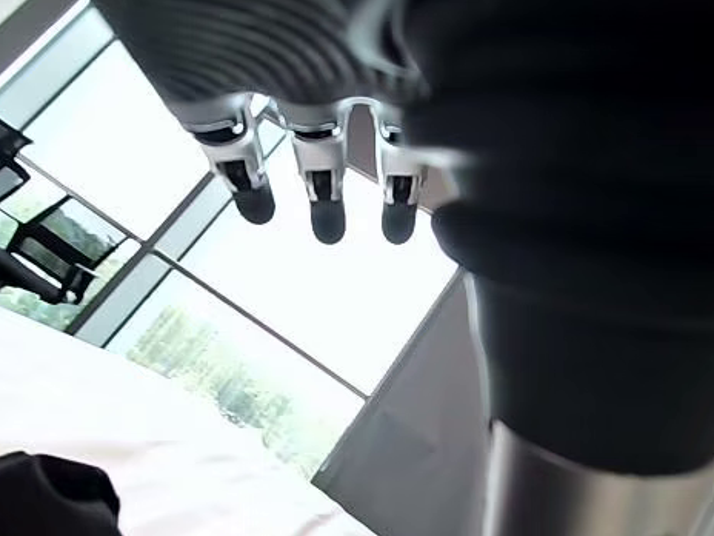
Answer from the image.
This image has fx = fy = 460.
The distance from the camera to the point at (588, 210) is 4.8 cm.
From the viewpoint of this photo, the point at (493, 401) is 6.5 cm away.
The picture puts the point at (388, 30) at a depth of 6.1 cm.
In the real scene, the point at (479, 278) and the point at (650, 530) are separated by 4.0 cm, point to point.
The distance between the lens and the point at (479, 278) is 5.9 cm.
